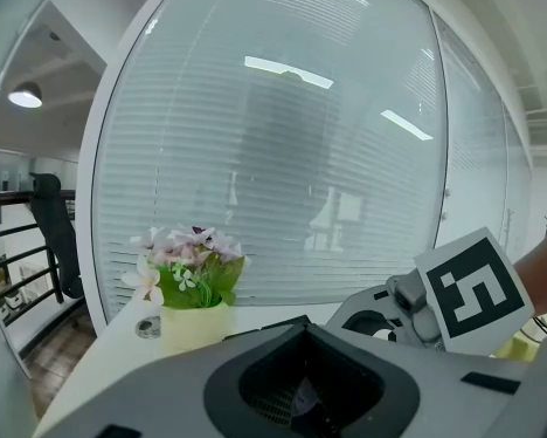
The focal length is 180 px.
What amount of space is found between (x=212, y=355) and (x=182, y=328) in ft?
0.753

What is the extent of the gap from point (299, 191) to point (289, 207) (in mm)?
46

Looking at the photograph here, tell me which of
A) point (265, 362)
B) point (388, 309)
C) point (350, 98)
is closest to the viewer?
point (265, 362)

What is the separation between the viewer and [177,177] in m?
0.372

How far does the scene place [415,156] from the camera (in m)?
0.448

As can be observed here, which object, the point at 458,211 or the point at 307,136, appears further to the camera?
the point at 458,211

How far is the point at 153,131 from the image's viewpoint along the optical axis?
354mm

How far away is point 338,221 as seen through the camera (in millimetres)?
433

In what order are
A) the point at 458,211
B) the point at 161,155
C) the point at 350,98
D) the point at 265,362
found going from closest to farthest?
the point at 265,362 < the point at 161,155 < the point at 350,98 < the point at 458,211

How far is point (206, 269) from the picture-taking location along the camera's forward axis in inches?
10.87

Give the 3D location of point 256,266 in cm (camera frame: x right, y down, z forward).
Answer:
(-4.2, 11.2, 41.3)

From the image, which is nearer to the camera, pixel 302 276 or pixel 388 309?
pixel 388 309

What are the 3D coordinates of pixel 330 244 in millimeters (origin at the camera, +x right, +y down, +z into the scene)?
(146, 65, 436)

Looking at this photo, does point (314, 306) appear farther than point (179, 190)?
Yes

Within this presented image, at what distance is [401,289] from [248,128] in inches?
16.15

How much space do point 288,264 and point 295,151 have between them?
271mm

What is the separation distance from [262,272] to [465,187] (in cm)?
90.6

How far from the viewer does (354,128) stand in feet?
1.363

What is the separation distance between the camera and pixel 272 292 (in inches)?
16.60

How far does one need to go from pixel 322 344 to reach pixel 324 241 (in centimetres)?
37.4

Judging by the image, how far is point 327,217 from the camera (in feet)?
1.406

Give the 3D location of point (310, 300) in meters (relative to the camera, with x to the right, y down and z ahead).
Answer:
(0.096, 0.221, 0.439)

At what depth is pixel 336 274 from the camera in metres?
0.445
